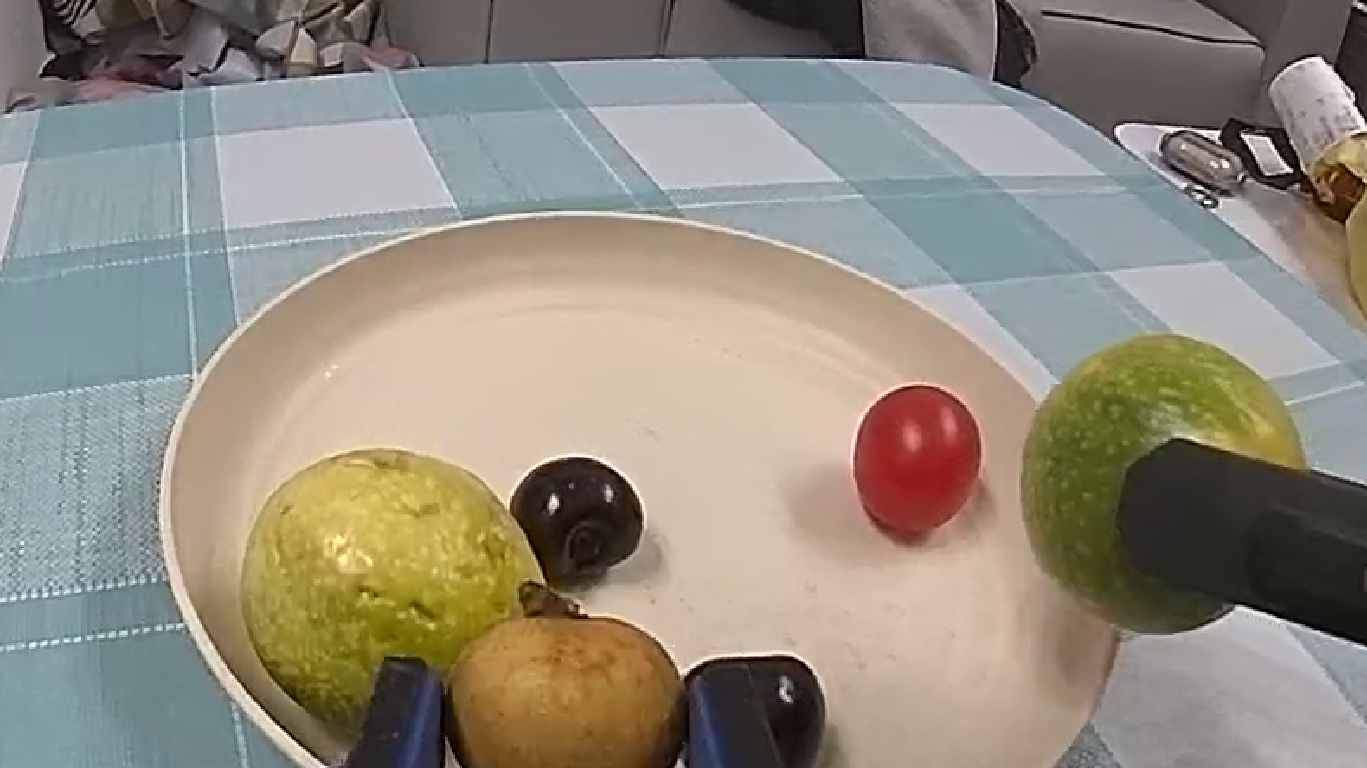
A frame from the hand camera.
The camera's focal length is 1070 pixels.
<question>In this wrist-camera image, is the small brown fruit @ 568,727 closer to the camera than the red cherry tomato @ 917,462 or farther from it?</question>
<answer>closer</answer>
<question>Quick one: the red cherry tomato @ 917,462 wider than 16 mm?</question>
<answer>yes</answer>
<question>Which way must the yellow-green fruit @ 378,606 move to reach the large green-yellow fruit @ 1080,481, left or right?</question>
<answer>right</answer>
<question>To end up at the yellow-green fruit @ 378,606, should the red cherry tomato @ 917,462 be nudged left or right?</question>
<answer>left</answer>
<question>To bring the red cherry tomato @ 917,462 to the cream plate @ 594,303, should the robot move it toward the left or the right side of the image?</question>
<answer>left</answer>
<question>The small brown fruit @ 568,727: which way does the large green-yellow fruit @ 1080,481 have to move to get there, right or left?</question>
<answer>left</answer>
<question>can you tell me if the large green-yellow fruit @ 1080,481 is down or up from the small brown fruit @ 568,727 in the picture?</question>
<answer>up</answer>
